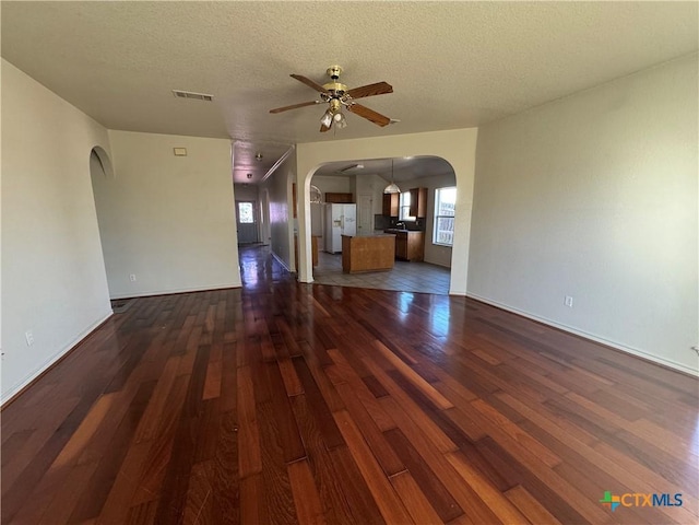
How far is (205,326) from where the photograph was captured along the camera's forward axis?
3467 millimetres

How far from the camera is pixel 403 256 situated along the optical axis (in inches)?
331

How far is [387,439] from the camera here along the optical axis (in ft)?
5.63

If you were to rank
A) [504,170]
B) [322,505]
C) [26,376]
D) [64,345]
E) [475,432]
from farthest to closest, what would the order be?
1. [504,170]
2. [64,345]
3. [26,376]
4. [475,432]
5. [322,505]

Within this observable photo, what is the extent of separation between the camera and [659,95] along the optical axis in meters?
2.47

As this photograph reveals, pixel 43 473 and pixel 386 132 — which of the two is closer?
pixel 43 473

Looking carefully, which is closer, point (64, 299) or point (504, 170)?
point (64, 299)

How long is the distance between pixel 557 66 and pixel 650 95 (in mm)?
863

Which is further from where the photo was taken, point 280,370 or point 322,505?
point 280,370

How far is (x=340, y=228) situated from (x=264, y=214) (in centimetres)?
422

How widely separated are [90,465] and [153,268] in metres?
3.83

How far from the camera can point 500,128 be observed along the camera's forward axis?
155 inches

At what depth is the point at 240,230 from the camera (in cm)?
1303

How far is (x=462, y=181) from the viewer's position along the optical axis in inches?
178

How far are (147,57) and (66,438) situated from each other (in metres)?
2.75

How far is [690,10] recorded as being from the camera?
181cm

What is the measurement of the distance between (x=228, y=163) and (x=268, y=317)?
289cm

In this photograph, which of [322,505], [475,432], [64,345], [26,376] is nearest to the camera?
[322,505]

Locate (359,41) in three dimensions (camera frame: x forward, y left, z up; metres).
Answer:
(2.11, -0.08, 1.62)

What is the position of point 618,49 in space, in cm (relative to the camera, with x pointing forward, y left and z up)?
(224, -209, 165)

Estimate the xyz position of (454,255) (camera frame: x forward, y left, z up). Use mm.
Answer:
(4793, -1753, 118)

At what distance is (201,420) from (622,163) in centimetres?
414

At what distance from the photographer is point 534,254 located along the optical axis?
3621mm
